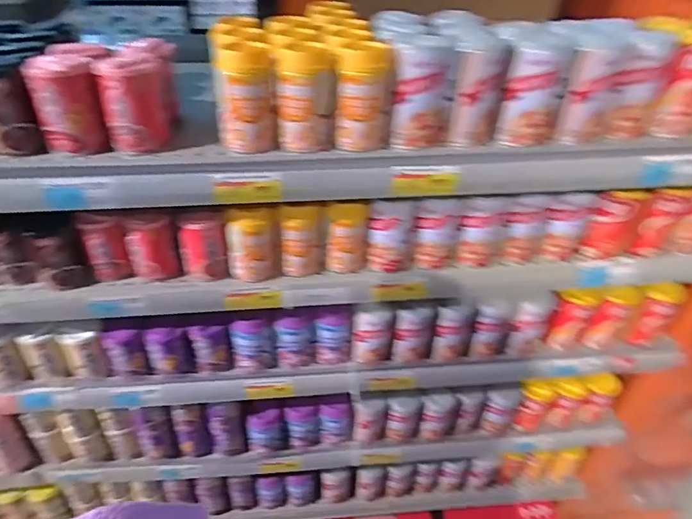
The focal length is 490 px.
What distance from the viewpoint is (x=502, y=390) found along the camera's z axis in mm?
941

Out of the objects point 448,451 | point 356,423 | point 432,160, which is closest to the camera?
point 432,160

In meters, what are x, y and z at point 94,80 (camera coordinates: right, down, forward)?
(-0.278, -0.197, 0.522)

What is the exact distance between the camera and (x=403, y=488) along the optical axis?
1100 millimetres

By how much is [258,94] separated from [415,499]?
978 millimetres

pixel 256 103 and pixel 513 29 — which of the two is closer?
pixel 256 103

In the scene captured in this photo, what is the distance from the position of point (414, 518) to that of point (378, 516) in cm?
8.6

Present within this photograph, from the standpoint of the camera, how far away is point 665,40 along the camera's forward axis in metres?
0.600

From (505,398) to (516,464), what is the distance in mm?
288

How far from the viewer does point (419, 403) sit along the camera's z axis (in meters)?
0.930

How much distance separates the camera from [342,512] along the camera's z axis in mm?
1123

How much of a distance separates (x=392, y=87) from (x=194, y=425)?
67.6 centimetres

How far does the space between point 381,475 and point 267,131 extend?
81.8 centimetres

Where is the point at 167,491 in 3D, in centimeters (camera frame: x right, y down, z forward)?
(-37.6, 48.8, 100.2)

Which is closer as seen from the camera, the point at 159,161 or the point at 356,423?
the point at 159,161

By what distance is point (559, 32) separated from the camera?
61.6 cm

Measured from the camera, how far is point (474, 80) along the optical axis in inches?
22.40

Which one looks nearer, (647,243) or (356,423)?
(647,243)

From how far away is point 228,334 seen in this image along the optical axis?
76.4 centimetres

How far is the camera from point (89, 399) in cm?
77.9

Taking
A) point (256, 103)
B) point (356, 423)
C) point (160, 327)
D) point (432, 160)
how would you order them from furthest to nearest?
1. point (356, 423)
2. point (160, 327)
3. point (432, 160)
4. point (256, 103)

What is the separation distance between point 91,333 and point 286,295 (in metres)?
0.308

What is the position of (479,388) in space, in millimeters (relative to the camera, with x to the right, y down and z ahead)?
(255, 250, 957)
